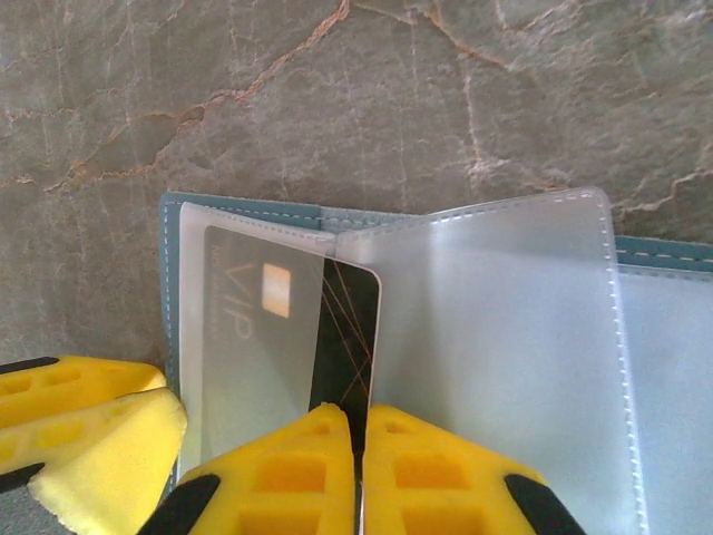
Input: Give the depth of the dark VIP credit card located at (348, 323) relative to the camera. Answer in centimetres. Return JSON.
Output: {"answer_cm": 8.7}
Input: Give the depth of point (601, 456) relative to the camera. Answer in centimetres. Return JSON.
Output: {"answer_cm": 7.3}
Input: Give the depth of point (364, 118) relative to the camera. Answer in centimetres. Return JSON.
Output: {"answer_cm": 10.1}
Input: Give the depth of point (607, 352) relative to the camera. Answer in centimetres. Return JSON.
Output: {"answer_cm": 7.2}
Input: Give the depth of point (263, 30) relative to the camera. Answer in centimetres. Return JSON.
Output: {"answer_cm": 11.4}
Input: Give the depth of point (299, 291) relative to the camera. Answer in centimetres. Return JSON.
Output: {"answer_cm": 9.4}
